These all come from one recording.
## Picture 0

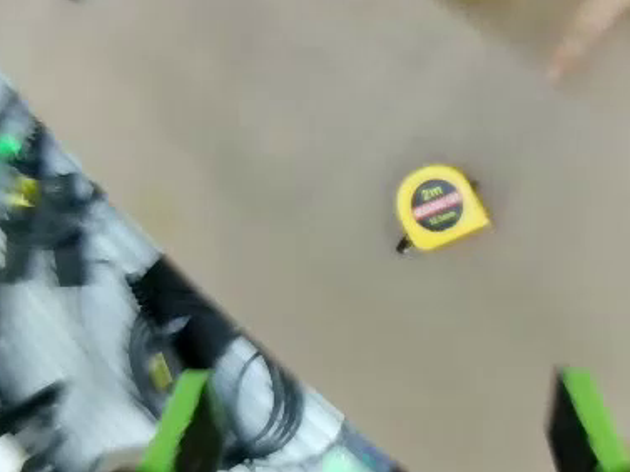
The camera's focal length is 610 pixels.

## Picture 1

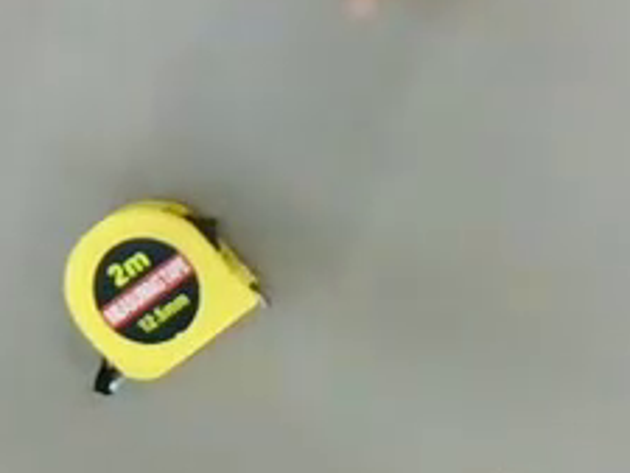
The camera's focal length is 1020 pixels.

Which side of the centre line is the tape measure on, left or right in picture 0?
right
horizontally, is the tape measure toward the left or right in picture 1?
left
